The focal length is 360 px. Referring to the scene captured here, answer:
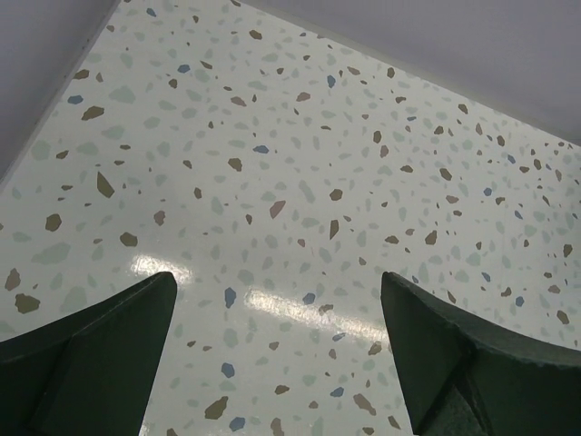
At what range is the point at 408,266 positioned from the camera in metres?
0.445

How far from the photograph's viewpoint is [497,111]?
22.31 inches

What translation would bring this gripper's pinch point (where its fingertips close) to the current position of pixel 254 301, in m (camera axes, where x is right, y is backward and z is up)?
(-0.037, -0.239, -0.063)

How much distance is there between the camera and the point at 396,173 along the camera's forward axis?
1.579 ft

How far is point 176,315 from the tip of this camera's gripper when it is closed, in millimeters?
255

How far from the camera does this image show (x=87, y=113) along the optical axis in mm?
401

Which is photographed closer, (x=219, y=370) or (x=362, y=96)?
(x=219, y=370)

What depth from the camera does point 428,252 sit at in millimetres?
458

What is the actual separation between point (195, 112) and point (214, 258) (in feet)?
0.605

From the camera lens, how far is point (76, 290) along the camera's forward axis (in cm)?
34.8

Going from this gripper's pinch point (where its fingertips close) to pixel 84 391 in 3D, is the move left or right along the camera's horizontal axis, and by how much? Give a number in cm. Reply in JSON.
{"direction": "left", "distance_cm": 4.2}

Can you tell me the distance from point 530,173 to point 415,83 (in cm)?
22.8

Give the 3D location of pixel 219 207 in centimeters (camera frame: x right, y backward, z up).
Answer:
(-8.9, -40.8, 1.5)

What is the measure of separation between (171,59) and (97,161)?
16.4 cm

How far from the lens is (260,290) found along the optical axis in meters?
0.392

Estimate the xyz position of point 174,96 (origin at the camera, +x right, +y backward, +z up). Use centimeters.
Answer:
(-15.0, -43.5, 15.3)

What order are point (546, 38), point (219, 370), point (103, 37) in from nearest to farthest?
point (219, 370), point (103, 37), point (546, 38)

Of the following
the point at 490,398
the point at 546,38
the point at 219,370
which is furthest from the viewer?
the point at 546,38

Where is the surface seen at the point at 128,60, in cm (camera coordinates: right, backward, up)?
(-20.8, -43.4, 19.9)

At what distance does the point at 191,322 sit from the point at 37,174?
0.225m

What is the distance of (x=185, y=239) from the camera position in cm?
38.8

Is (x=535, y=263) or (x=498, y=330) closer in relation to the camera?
(x=498, y=330)

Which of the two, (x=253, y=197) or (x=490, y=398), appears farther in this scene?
(x=253, y=197)

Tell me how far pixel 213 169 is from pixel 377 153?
0.722 feet

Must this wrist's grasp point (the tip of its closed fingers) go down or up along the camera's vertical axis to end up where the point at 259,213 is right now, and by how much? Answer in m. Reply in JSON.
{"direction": "up", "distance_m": 0.033}

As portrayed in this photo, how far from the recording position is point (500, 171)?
0.529 meters

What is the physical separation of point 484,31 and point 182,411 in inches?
23.85
